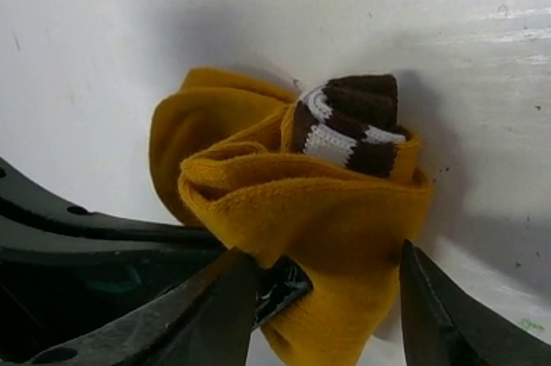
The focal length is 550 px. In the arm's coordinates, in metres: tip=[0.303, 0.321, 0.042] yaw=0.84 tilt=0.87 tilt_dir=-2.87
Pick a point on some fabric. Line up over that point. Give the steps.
Fabric: pixel (238, 166)
Spot straight below the gripper: (327, 259)
Error right in the picture ≈ -0.013 m
Error up in the picture ≈ 0.029 m
Picture right, in the arm's axes = (cos(yaw), sin(yaw)) = (cos(0.84), sin(0.84)) = (0.667, 0.745)
Picture up, in the arm's axes = (-sin(yaw), cos(yaw)) = (-0.745, 0.667)
Move = error right × picture right + error up × picture up = -0.013 × (0.667, 0.745) + 0.029 × (-0.745, 0.667) = (-0.030, 0.010) m
Goal = tip + move = (0.303, 0.321) + (-0.030, 0.010) = (0.273, 0.331) m
Distance to move = √((-0.030)² + 0.010²) = 0.032 m
Already lined up (within 0.02 m)? 0.032 ≥ 0.02, so no
